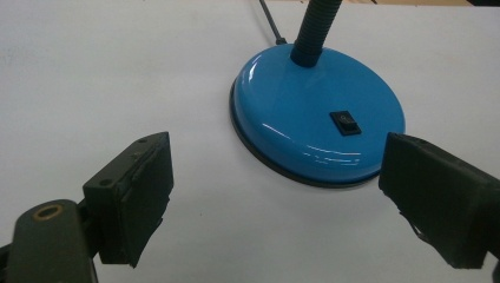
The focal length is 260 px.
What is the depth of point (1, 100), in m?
0.18
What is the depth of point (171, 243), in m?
0.14
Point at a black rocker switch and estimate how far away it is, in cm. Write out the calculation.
Position in the image: (343, 122)
Edges: (339, 111), (352, 135)
Size in pixels = sqrt((352 - 339)^2 + (135 - 111)^2) = 27 px
True size: about 2.0 cm
Distance from the camera = focal length * true size / size in pixels = 260 * 2.0 / 27 = 19.3 cm
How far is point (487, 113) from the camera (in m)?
0.26
